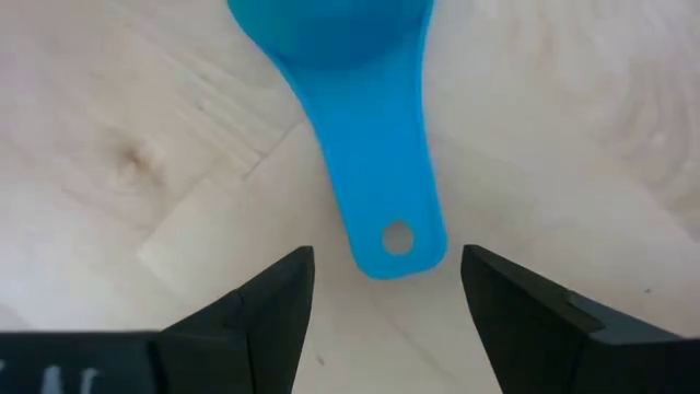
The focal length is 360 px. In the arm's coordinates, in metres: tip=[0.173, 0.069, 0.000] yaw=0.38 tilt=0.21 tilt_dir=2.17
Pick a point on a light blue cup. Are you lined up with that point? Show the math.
Light blue cup: pixel (370, 91)
Where the gripper would land: (385, 254)
Offset right in the picture ≈ -0.006 m
Offset up in the picture ≈ 0.051 m
Picture right, in the arm's axes = (cos(yaw), sin(yaw)) = (cos(0.38), sin(0.38)) = (0.929, 0.371)
Picture up, in the arm's axes = (-sin(yaw), cos(yaw)) = (-0.371, 0.929)
Move = offset right × picture right + offset up × picture up = -0.006 × (0.929, 0.371) + 0.051 × (-0.371, 0.929) = (-0.024, 0.045) m
New position = tip + move = (0.173, 0.069) + (-0.024, 0.045) = (0.149, 0.114) m
Length of the move = √((-0.024)² + 0.045²) = 0.051 m
Lined up (within 0.02 m)? 0.051 ≥ 0.02, so no
